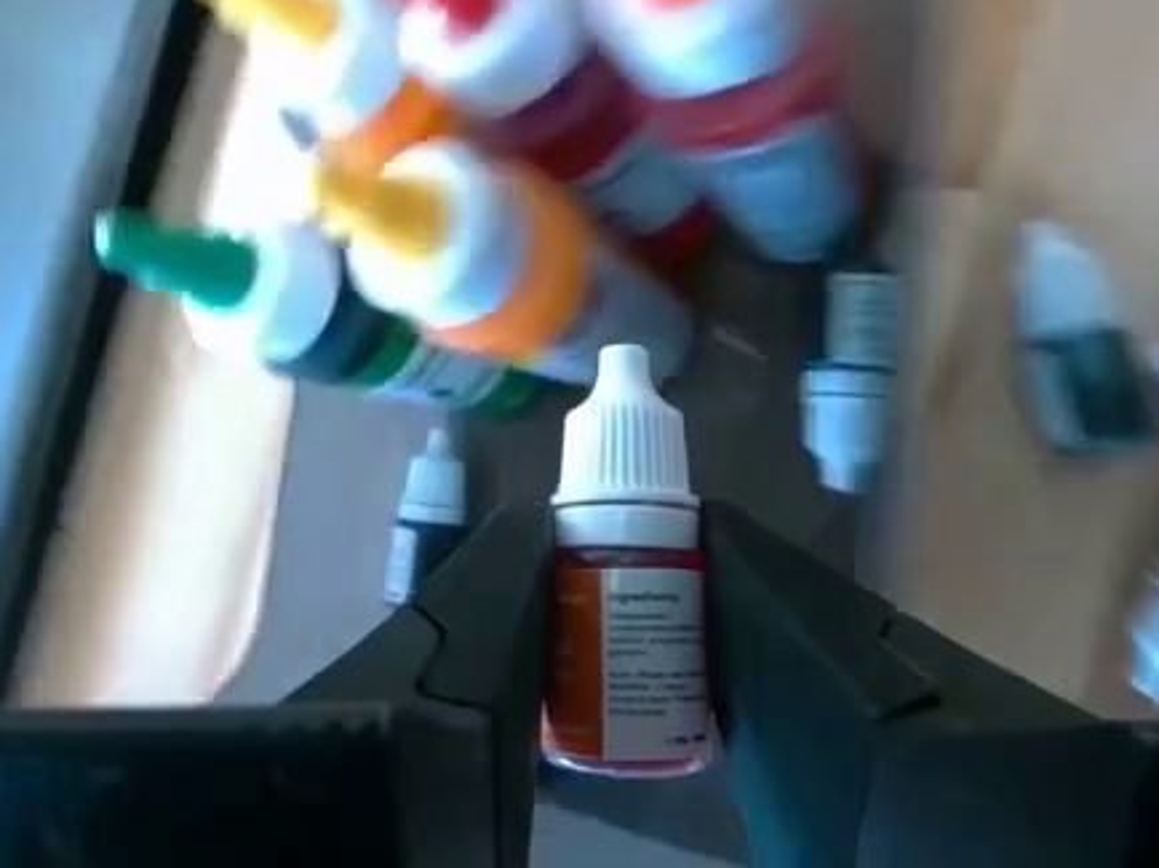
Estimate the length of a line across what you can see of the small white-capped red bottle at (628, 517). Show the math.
True size ≈ 4.9 cm
Opposite edges: (628, 345), (628, 775)
Size in the image = 775 − 345 = 430 px
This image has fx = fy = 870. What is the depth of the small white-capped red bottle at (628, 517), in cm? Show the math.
Depth = focal length × true size / size in the image = 870 × 4.9 / 430 = 9.9 cm
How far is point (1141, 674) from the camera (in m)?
0.160
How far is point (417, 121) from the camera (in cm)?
16.4
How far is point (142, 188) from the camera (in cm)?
31.6
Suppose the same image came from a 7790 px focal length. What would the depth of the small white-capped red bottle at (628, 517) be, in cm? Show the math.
Depth = focal length × true size / size in the image = 7790 × 4.9 / 430 = 88.8 cm
